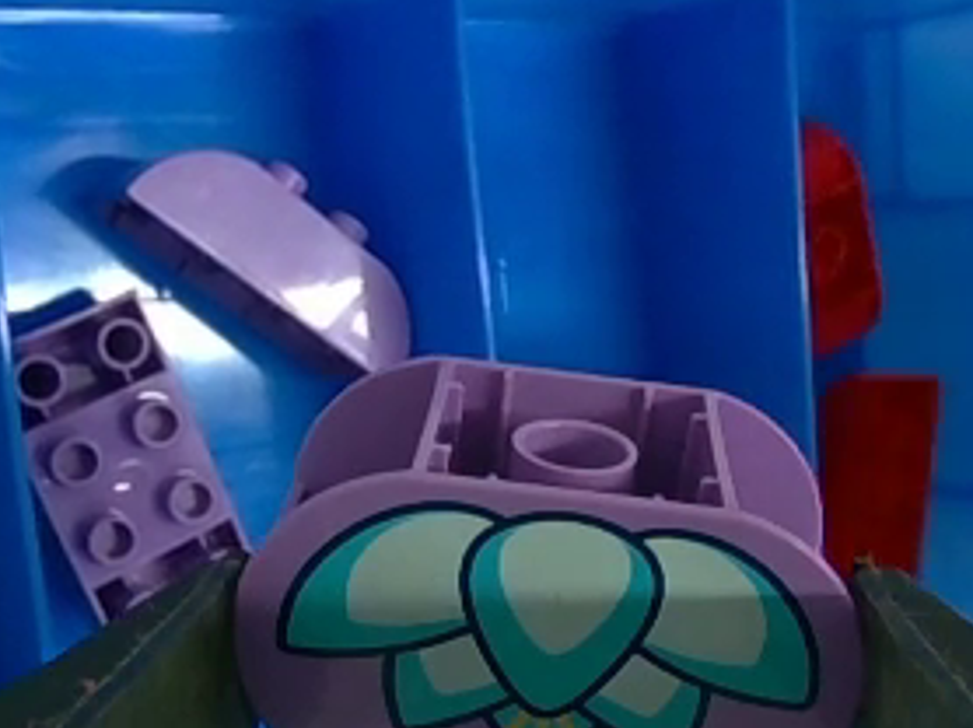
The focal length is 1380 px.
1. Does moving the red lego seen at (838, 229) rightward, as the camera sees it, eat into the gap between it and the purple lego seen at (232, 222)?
No.
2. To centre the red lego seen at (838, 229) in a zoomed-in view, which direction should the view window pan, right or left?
Right.
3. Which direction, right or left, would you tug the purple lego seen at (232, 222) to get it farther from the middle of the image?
Left.
